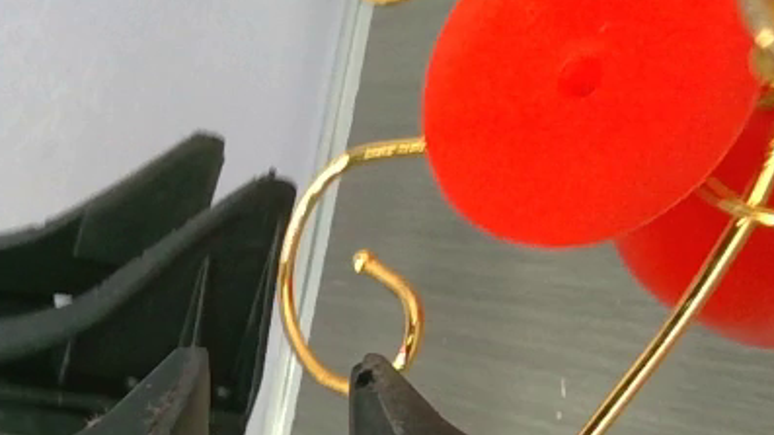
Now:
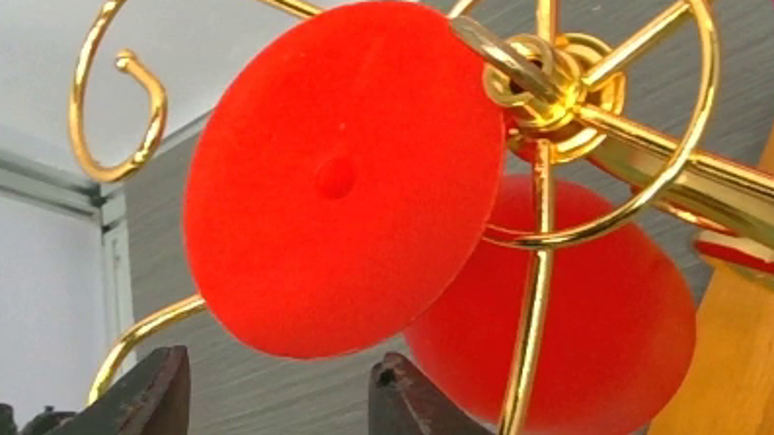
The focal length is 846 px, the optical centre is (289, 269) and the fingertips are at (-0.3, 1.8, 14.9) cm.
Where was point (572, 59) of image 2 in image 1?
out of view
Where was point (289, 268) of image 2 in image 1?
[512, 147]
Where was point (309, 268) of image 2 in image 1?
[531, 153]
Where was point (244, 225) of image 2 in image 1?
[481, 94]
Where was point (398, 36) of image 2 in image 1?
out of view
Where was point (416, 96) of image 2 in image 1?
[685, 26]
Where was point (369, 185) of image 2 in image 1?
[611, 94]
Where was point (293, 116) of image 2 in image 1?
out of view
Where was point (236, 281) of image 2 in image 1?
[459, 145]
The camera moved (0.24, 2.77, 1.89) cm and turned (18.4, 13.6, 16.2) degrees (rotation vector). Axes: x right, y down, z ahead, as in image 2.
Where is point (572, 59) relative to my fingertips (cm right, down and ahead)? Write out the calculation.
Match in image 1: out of view, so can't triangulate
Depth by eye ≈ 14.8 cm
Right of the camera = (x − centre x) × depth / focal length = (572 − 289) × 14.8 / 846 = 5.0 cm
Down from the camera = (y − centre y) × depth / focal length = (59 − 269) × 14.8 / 846 = -3.7 cm
Offset = (right, down, depth) − fingertips = (5.0, -3.7, 14.8) − (-0.3, 1.8, 14.9) = (5.3, -5.5, -0.1) cm
Is that point where the fingertips would close? no
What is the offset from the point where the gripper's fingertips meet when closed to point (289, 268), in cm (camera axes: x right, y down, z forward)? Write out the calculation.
Match in image 1: (512, 147)
Lens distortion: small
Without the rotation = (512, 147) rotated by (-18.4, -13.6, -16.2) degrees = (304, 390)
Disparity in y = 390 − 268 = 122 px
Pixels from centre = 390 − 269 = 121 px
Depth = (focal length × move down − pixels from centre × move ahead) / disparity = (846 × 2.77 − 121 × 1.89) / 122 = (2343.42 − 228.69) / 122 = 2114.73 / 122 = 17.3 cm
Right of the camera = (x − centre x) × depth / focal length = (289 − 289) × 17.3 / 846 = 0.0 cm
Down from the camera = (y − centre y) × depth / focal length = (268 − 269) × 17.3 / 846 = 0.0 cm
Offset = (right, down, depth) − fingertips = (0.0, 0.0, 17.3) − (-0.3, 1.8, 14.9) = (0.3, -1.8, 2.4) cm
Is that point where the fingertips would close? no
